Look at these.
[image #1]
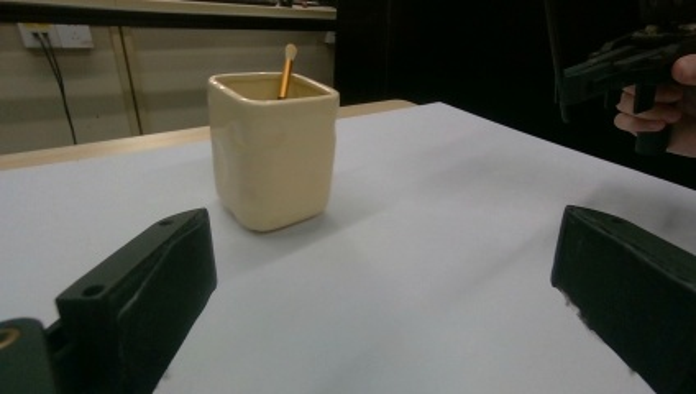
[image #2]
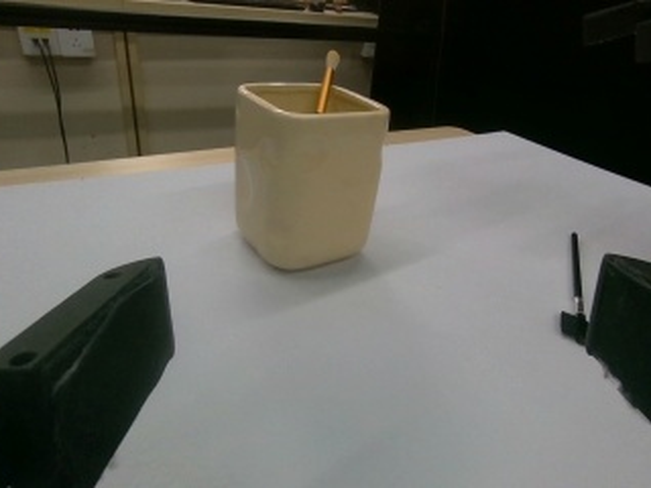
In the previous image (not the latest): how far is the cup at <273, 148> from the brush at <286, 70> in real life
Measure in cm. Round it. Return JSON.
{"estimate_cm": 10}

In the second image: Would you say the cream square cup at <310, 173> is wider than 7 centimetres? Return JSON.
{"estimate": true}

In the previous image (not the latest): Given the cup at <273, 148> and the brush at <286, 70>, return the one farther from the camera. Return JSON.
{"estimate": "brush"}

